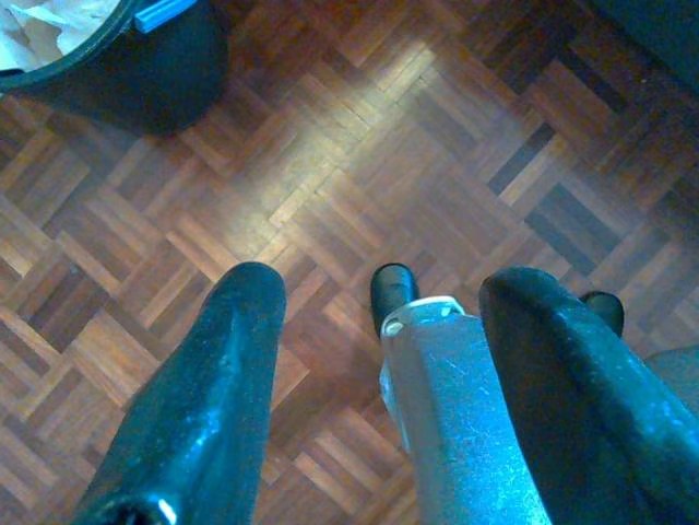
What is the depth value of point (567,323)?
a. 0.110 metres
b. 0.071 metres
b
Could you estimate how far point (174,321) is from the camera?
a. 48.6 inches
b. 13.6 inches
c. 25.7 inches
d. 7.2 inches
c
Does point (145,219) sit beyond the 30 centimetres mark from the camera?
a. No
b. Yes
b
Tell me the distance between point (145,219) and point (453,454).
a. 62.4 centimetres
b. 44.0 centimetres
a
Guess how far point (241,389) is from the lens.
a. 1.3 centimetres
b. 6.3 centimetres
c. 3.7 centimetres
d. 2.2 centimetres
b
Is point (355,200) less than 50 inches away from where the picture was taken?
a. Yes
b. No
a
